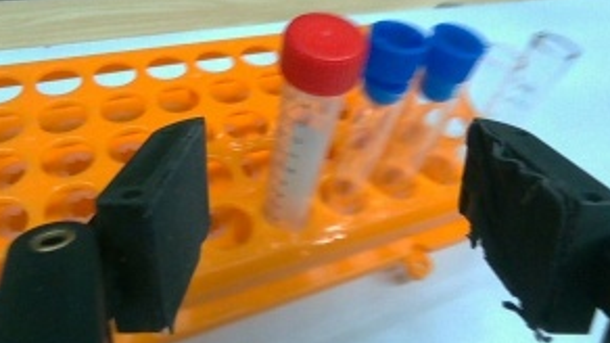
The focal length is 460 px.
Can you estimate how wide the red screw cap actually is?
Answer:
20 mm
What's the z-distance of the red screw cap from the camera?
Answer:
108 mm
